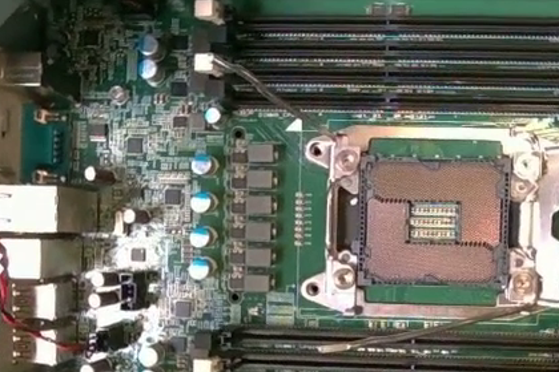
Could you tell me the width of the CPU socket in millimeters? about 86 millimetres
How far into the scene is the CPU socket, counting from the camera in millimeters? about 209 millimetres
